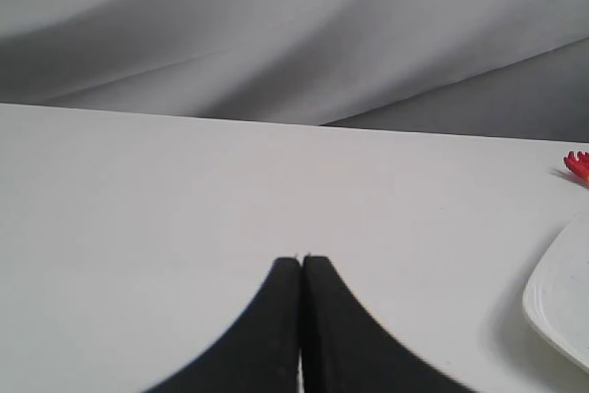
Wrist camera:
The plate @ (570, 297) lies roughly fourteen inches from the fingertips.
